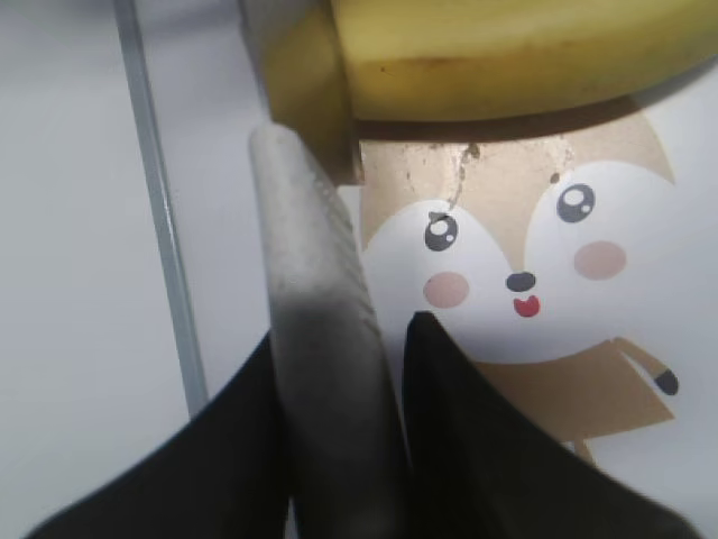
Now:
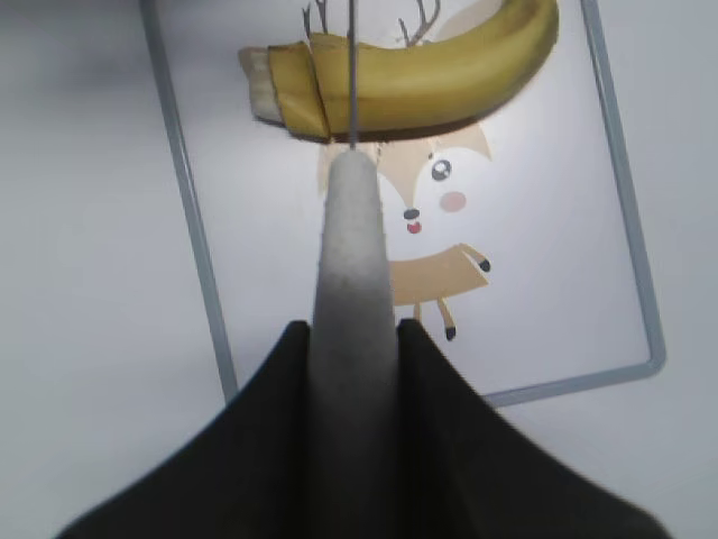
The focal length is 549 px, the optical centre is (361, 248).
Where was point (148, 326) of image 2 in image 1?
[119, 448]
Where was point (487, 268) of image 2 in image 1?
[672, 388]
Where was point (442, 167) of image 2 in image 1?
[577, 198]
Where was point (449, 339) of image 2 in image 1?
hidden
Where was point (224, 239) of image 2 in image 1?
[219, 322]
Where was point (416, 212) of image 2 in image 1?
[530, 279]
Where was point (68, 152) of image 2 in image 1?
[19, 196]
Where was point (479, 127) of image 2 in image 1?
[647, 122]
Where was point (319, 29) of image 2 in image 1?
out of view
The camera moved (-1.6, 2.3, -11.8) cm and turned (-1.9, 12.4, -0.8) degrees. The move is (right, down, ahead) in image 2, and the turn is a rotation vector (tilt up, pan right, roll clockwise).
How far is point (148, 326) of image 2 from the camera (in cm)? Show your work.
Same point in image 1: (119, 448)
Lens distortion: small
Without the rotation = (119, 448) rotated by (1.9, -12.4, 0.8) degrees = (-39, 448)
Shift in x = -39 - 148 = -187 px
Pixels from centre = -39 - 361 = -400 px
Depth = (focal length * move right - pixels from centre * move ahead) / shift = (549 * (-1.6) - (-400) * (-11.8)) / (-187) = (-878.4 - 4720) / (-187) = -5598.4 / (-187) = 29.9 cm
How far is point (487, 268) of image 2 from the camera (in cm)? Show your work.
Same point in image 1: (672, 388)
Lens distortion: small
Without the rotation = (672, 388) rotated by (1.9, -12.4, 0.8) degrees = (527, 360)
Shift in y = 360 - 268 = 92 px
Pixels from centre = 360 - 248 = 112 px
Depth = (focal length * move down - pixels from centre * move ahead) / shift = (549 * 2.3 - 112 * (-11.8)) / 92 = (1262.7 - (-1321.6)) / 92 = 2584.3 / 92 = 28.1 cm
